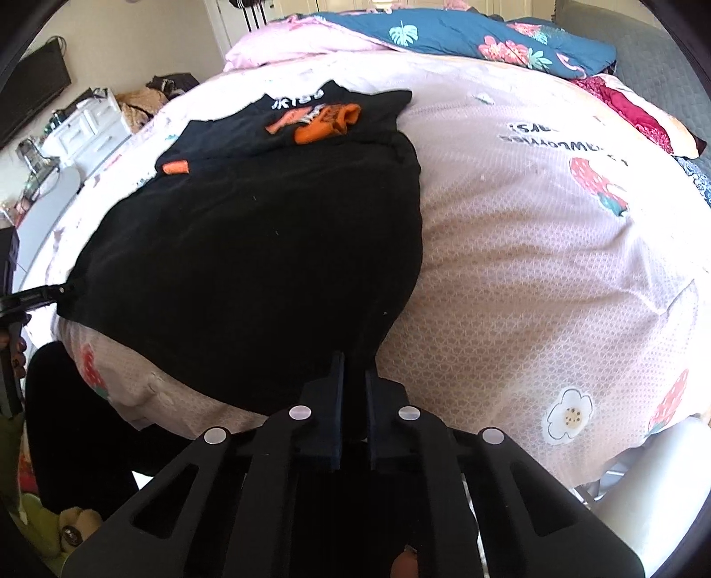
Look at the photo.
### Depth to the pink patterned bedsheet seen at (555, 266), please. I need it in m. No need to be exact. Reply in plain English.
Relative to the camera, the pink patterned bedsheet seen at (555, 266) sits at a depth of 0.14 meters.

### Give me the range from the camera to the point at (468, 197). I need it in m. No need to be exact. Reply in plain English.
From the viewpoint of this photo, the point at (468, 197) is 0.17 meters away.

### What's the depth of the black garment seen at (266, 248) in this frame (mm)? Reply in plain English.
The depth of the black garment seen at (266, 248) is 170 millimeters.

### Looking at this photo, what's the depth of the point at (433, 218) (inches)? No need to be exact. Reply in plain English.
The point at (433, 218) has a depth from the camera of 6 inches.

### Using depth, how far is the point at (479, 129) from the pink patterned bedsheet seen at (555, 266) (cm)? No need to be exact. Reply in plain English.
Taking depth into account, the point at (479, 129) and the pink patterned bedsheet seen at (555, 266) are 23 centimeters apart.

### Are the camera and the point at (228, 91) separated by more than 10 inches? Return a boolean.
True

